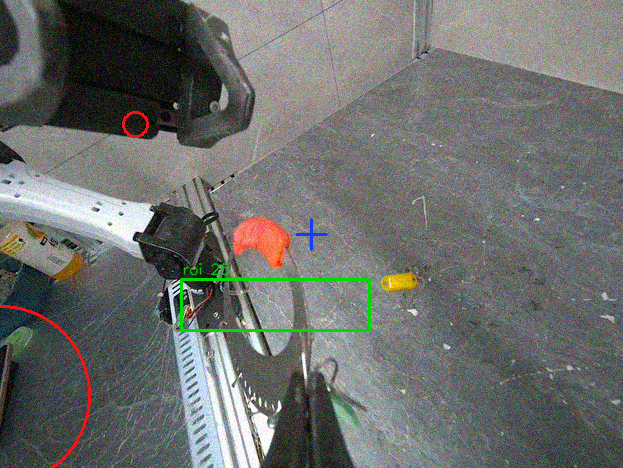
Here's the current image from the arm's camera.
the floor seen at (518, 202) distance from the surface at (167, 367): 58.1 centimetres
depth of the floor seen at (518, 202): 39.4 centimetres
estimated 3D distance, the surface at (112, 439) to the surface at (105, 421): 3.3 centimetres
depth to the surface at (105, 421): 37.9 centimetres
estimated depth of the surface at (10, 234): 50.3 centimetres
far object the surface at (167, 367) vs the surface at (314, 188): the surface at (314, 188)
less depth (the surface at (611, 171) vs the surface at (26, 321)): the surface at (611, 171)
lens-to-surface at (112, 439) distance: 36.1 centimetres
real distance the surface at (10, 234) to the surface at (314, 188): 60.2 centimetres
